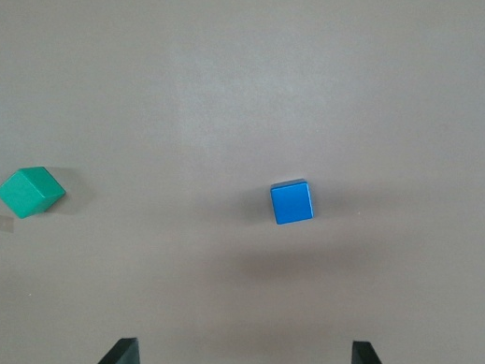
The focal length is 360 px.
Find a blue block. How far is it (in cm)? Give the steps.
Pixel: (292, 198)
Opposite edges: (288, 181), (295, 221)
Apparent size = sqrt((295 - 288)^2 + (221 - 181)^2) = 41 px
Actual size: about 5.3 cm
Depth = focal length * actual size / apparent size = 360 * 5.3 / 41 = 46.5 cm
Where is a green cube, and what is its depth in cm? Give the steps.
Pixel: (30, 191)
Opposite edges: (11, 209), (49, 174)
Apparent size = sqrt((49 - 11)^2 + (209 - 174)^2) = 52 px
Actual size: about 6.6 cm
Depth = focal length * actual size / apparent size = 360 * 6.6 / 52 = 45.7 cm
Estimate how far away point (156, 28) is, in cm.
47.7
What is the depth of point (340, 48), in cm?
48.1
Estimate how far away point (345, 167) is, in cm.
51.4
